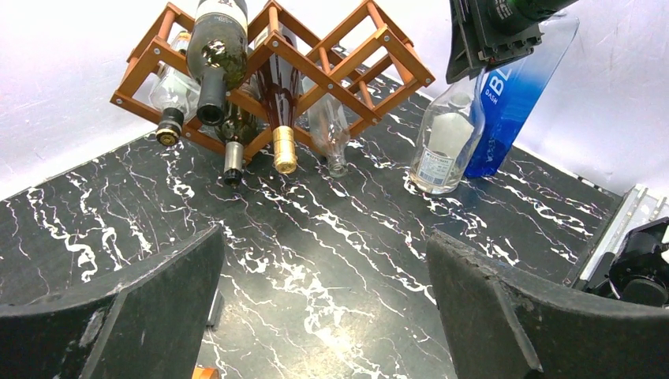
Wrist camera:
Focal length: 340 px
is pixel [289, 288] closer than 0.6 m to the camera
[1] No [2] Yes
[2] Yes
is pixel [319, 31] closer than 0.51 m to the camera
[1] Yes [2] No
[2] No
is pixel [17, 102] closer than 0.3 m to the camera
[1] No [2] Yes
[1] No
is pixel [585, 121] closer than 0.47 m to the camera
[1] No [2] Yes
[1] No
